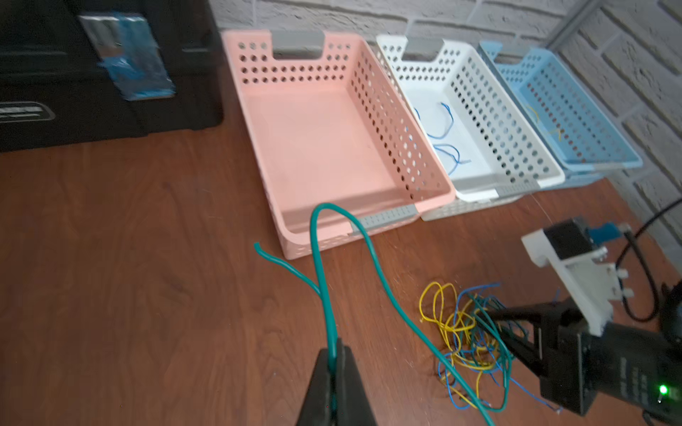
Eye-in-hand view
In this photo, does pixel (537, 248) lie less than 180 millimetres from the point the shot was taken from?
No.

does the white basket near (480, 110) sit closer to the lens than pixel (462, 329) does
No.

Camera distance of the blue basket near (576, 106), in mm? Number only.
490

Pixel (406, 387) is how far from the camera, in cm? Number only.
26.2

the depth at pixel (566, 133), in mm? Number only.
508

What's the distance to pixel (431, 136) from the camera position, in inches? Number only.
17.1

